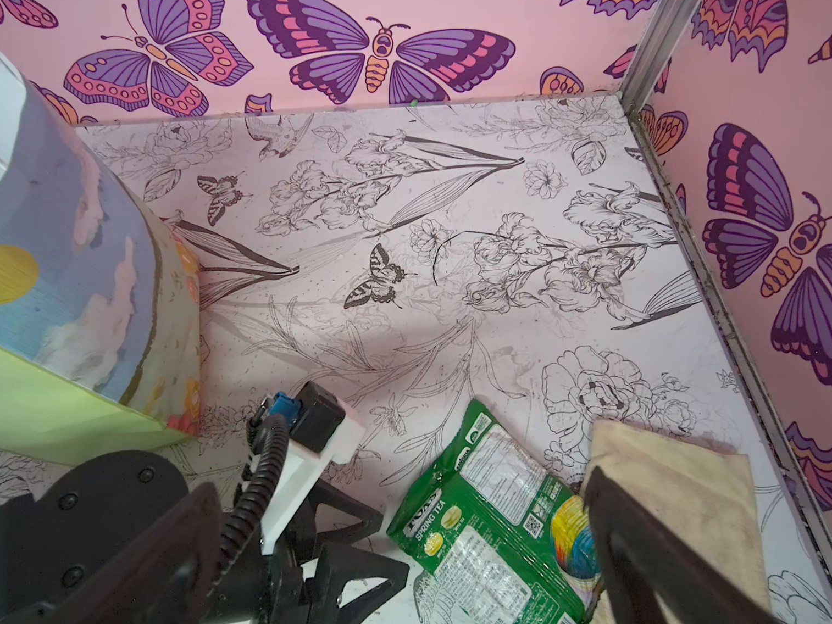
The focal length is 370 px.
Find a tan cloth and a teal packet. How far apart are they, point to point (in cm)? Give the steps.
Tan cloth: pixel (688, 483), depth ≈ 31.7 cm
Teal packet: pixel (491, 522), depth ≈ 29.2 cm
Difference across the image ≈ 17.6 cm
Depth difference = 31.7 - 29.2 = 2.5 cm
Straight-line distance = √(difference across the image² + depth difference²) = √(17.6² + 2.5²) = 17.8 cm
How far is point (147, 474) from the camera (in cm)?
17.5
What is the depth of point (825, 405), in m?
0.34
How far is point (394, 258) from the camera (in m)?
0.45
